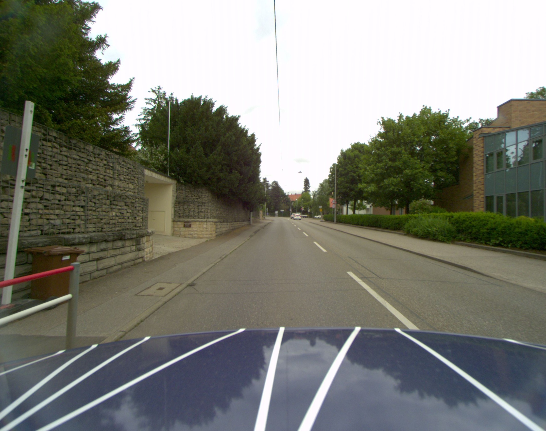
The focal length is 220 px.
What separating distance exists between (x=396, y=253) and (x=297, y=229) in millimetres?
11297

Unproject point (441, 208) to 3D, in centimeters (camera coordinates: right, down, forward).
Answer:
(1383, -54, 1781)

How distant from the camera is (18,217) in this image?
344 cm

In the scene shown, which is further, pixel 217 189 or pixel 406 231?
pixel 406 231

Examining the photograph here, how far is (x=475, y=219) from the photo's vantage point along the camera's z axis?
965 centimetres

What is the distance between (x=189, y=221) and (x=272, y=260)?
6536 millimetres

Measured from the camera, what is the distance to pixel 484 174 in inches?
587

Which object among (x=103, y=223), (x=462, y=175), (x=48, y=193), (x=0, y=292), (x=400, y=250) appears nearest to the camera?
(x=0, y=292)

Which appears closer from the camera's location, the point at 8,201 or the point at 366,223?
the point at 8,201

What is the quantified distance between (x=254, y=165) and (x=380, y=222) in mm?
12113

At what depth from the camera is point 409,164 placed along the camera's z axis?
18315mm

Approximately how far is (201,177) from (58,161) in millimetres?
8045

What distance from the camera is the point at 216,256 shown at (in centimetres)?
882

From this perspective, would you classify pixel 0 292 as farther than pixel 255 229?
No

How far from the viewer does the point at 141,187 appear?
7463mm

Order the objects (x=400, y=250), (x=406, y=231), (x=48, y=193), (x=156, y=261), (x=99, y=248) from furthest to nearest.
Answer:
(x=406, y=231)
(x=400, y=250)
(x=156, y=261)
(x=99, y=248)
(x=48, y=193)

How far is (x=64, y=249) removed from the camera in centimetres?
426

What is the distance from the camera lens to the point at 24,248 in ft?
12.4

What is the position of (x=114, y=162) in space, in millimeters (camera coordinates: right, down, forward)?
(-4138, -1383, 6071)

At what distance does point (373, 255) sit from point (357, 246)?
2.24m

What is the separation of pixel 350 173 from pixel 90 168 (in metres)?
31.9

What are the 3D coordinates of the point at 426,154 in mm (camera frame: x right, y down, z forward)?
(12970, -5089, 18306)

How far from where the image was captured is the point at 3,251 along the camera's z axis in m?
3.14
